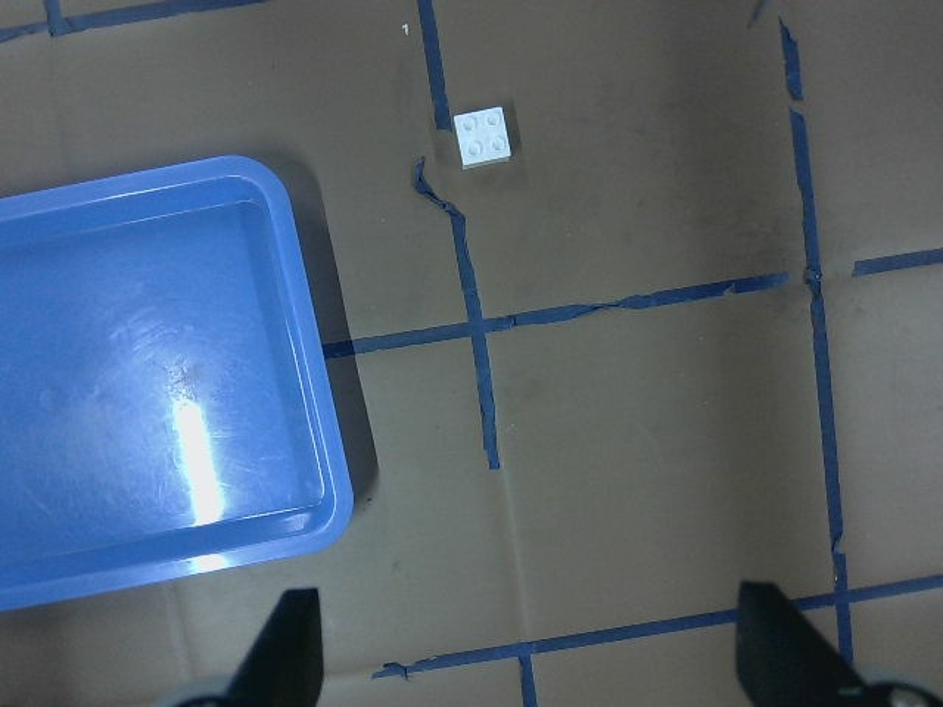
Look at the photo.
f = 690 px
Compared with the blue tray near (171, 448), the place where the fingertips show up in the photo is lower.
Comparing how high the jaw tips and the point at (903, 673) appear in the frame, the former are higher.
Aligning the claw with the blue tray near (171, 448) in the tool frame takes 22.4cm to the left and 4.3cm down.
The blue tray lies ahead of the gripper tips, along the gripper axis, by 31.3cm.
